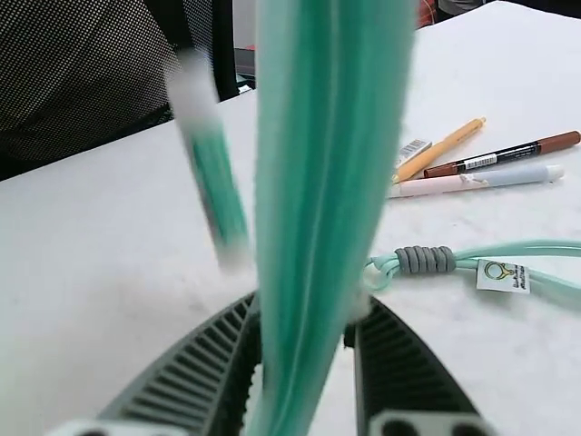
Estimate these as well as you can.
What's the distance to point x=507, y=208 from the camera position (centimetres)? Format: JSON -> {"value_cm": 31.9}
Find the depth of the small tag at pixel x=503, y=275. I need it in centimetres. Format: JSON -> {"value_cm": 25.6}
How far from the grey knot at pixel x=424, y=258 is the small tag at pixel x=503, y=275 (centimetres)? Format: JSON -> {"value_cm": 4.7}
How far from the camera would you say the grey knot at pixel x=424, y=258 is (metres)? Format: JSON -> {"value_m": 0.274}
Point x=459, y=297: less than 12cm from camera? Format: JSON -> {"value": false}
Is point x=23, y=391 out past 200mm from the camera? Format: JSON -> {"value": true}
